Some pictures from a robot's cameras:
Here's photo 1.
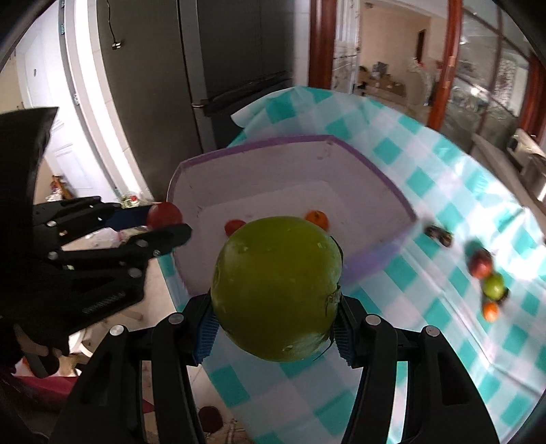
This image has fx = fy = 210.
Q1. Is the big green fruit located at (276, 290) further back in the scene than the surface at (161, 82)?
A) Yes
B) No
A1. B)

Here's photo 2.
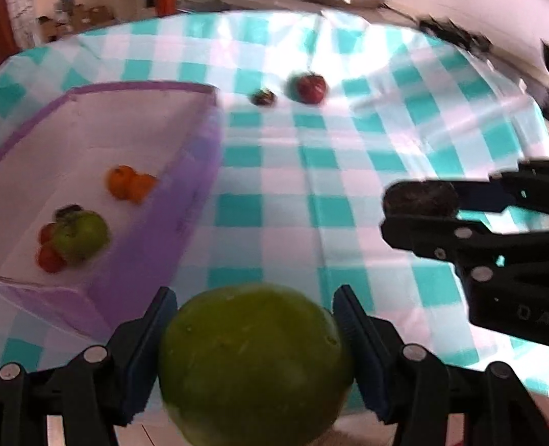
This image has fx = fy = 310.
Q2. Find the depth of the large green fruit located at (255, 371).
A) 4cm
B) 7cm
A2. B)

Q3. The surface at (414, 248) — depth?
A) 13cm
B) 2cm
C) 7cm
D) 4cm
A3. A)

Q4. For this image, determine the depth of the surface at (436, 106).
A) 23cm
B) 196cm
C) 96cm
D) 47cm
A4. D)

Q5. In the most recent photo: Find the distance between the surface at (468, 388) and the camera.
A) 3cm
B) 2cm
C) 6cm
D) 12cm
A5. C)

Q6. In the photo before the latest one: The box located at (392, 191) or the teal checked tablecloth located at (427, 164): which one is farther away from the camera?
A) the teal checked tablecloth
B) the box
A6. A)

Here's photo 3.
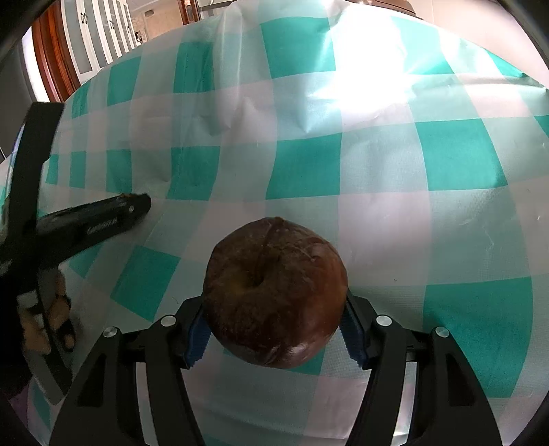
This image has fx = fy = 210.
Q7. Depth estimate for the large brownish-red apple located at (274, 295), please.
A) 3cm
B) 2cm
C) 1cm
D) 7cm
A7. D)

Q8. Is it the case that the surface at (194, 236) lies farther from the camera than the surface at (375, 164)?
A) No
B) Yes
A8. B)

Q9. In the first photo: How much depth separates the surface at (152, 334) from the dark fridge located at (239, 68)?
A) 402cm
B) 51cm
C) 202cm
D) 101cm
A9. B)

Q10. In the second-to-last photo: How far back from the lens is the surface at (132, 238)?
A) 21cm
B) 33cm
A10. A)

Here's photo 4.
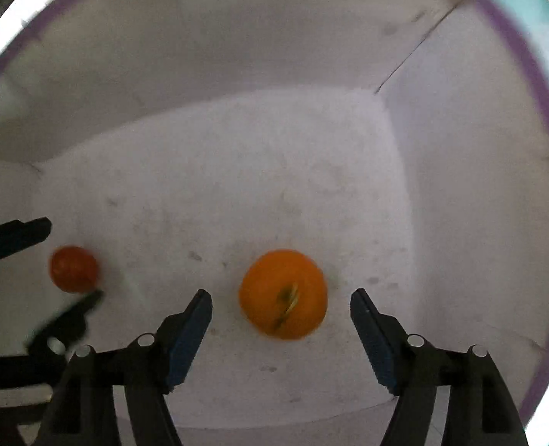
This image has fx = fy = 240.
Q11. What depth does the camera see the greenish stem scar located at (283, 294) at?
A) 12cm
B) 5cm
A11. A)

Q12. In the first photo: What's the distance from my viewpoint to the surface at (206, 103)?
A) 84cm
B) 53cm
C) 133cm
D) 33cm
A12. B)

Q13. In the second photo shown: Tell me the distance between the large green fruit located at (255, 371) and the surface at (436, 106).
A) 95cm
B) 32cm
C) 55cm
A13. C)

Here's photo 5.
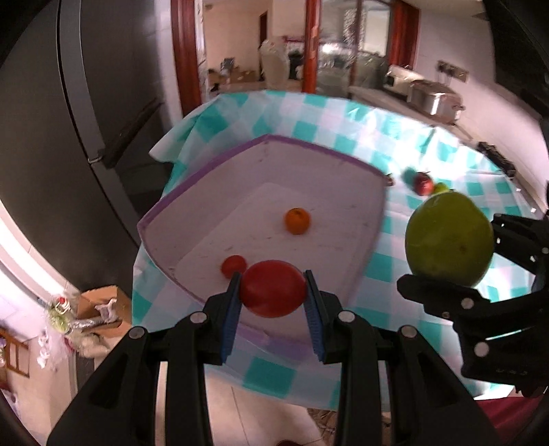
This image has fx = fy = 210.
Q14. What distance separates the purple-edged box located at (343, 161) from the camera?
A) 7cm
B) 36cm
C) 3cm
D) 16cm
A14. B)

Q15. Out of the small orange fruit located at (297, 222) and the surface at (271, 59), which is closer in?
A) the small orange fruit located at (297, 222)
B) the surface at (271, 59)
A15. A)

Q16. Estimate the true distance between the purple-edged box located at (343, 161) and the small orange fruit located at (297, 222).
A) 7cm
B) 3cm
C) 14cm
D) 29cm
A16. C)

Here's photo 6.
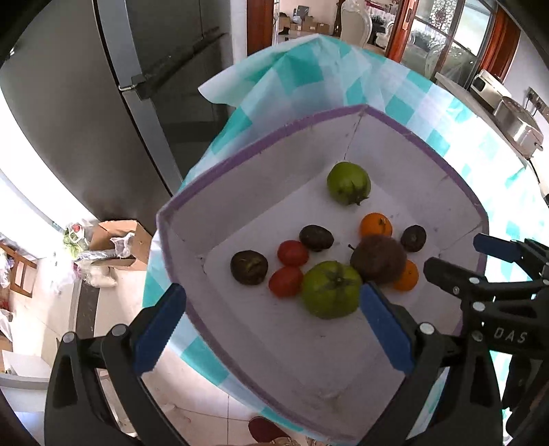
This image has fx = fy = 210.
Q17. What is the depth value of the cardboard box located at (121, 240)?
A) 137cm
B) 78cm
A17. B)

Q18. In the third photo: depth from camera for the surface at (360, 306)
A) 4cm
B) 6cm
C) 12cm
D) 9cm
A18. D)

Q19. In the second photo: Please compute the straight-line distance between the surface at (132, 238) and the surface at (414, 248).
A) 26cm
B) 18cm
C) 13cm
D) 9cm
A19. B)

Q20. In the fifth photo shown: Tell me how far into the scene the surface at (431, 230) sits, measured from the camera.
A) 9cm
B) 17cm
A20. A)

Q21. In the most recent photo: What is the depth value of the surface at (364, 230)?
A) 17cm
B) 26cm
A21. B)

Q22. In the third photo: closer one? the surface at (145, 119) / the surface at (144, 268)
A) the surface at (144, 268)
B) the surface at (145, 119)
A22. A)

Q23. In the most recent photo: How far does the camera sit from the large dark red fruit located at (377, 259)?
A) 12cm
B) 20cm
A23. B)

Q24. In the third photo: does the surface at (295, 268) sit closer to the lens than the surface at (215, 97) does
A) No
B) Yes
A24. B)

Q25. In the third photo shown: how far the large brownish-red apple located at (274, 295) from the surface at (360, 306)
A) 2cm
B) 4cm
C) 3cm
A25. B)

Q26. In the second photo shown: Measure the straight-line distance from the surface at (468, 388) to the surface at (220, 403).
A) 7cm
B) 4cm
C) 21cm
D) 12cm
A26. A)

